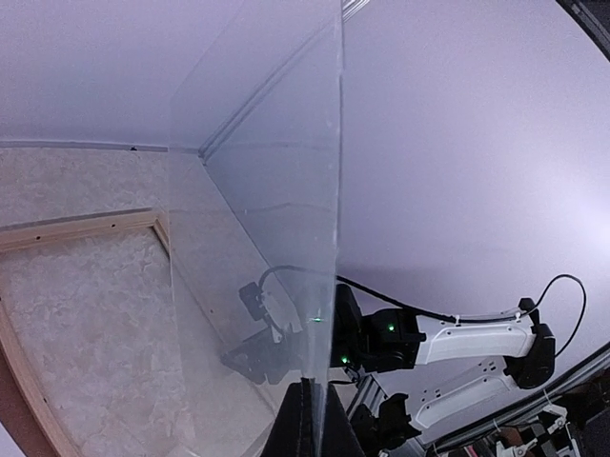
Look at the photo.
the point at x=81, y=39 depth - 36cm.
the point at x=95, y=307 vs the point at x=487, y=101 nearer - The point at x=95, y=307.
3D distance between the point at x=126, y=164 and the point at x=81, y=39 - 28cm.
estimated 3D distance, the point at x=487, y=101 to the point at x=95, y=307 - 79cm.
